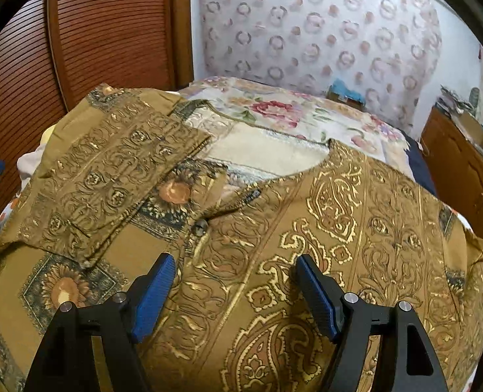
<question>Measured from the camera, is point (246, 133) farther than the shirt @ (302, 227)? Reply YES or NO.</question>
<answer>YES</answer>
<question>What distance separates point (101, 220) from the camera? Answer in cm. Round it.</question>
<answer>Roughly 12cm.</answer>
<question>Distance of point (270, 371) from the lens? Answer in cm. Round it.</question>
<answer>The depth is 8cm.</answer>
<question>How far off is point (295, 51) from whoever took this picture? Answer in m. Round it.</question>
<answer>Roughly 1.42m.</answer>
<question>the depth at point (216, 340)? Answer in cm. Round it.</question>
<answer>Maybe 9cm.</answer>
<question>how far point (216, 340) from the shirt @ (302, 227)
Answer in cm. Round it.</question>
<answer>Best guess: 10cm.</answer>
